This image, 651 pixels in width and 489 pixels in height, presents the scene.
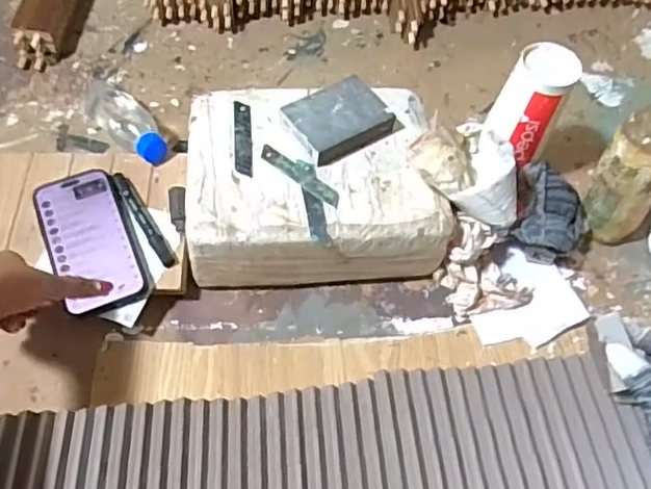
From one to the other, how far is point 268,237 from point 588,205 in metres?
0.38

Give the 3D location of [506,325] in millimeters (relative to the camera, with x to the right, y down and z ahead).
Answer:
(193, 86, 658)

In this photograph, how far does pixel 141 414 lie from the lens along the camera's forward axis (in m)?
0.47

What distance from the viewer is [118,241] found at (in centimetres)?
62.3

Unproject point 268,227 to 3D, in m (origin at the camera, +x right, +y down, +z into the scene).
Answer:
(-0.053, -0.016, 0.584)

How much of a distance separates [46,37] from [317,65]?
0.35 meters

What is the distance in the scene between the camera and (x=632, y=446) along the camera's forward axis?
49.0 cm

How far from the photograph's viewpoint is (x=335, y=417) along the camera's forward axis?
486 millimetres

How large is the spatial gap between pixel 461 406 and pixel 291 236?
0.21m

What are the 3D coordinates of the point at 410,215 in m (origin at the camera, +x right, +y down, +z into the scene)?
(0.083, -0.028, 0.608)

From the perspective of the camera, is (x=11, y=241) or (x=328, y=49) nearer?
(x=11, y=241)

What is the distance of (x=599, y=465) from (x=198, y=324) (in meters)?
0.39

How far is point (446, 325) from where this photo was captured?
0.66 meters

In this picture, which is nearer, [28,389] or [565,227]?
[28,389]

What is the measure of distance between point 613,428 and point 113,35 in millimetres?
760

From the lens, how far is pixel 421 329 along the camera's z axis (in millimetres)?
654

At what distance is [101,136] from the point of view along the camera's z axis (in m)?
0.75

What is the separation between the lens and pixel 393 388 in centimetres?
50.6

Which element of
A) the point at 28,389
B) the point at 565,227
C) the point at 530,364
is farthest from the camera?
the point at 565,227

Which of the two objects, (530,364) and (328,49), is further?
(328,49)

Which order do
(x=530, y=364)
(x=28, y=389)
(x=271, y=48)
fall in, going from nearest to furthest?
(x=530, y=364)
(x=28, y=389)
(x=271, y=48)

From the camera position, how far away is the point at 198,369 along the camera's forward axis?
23.78 inches

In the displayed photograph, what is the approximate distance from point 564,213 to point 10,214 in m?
0.58
